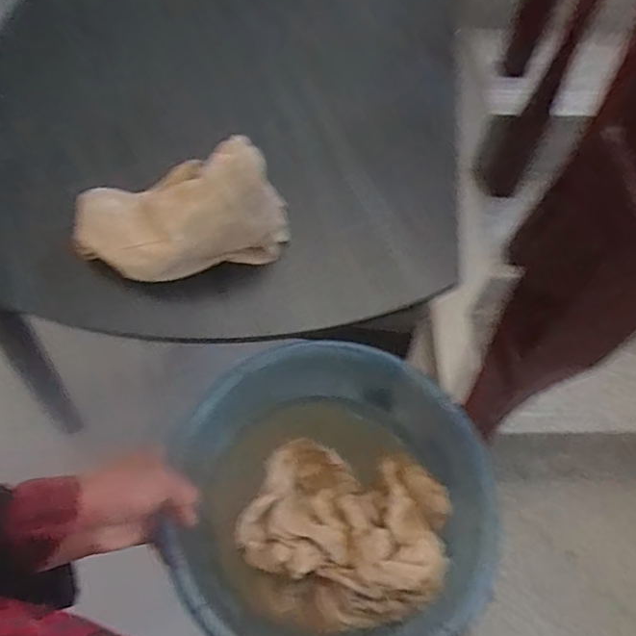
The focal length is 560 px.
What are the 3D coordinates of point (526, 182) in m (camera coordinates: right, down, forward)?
(0.441, -0.287, 1.188)

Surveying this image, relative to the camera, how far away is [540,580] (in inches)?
46.83

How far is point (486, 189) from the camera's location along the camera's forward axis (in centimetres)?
120.5

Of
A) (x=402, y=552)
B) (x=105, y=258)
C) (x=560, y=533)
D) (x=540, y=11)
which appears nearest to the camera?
(x=402, y=552)

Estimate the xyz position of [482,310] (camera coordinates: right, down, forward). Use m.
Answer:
(0.358, -0.017, 1.222)

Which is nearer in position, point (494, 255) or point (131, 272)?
point (131, 272)

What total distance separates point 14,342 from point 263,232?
517mm

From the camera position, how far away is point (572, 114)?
1.086 metres

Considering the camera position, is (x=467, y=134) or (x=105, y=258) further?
(x=467, y=134)

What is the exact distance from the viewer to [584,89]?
3.448 feet

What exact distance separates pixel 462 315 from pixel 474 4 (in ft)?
2.163

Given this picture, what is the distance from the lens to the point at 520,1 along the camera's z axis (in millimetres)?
1141

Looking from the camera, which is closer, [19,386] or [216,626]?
[216,626]

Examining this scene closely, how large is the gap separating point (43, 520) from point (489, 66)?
1.215m

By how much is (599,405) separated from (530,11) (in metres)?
0.798

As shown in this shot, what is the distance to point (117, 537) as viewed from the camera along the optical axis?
423mm

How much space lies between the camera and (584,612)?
118.8cm

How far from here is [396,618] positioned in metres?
0.482

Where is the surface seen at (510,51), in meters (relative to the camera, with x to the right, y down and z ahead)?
(0.405, -0.561, 1.185)

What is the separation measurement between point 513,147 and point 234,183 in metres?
0.740

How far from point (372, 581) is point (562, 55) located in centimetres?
97.6

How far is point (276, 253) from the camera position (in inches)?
28.85

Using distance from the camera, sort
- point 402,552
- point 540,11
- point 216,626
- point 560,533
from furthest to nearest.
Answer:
1. point 560,533
2. point 540,11
3. point 402,552
4. point 216,626
